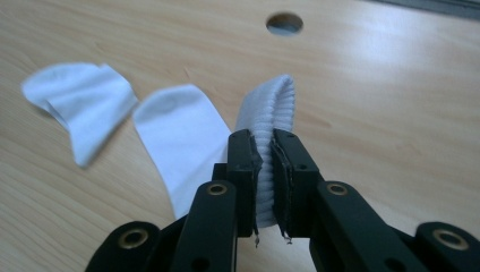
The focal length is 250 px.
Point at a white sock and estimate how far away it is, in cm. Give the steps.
Position in the image: (182, 128)
Edge pixels: (154, 160), (227, 128)
Size in pixels = √((227 - 154)² + (160 - 128)²) = 80 px
True size ≈ 8.2 cm
Distance = focal length · true size / size in pixels = 250 · 8.2 / 80 = 25.6 cm
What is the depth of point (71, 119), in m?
0.27
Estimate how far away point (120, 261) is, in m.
0.05
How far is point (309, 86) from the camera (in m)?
0.28
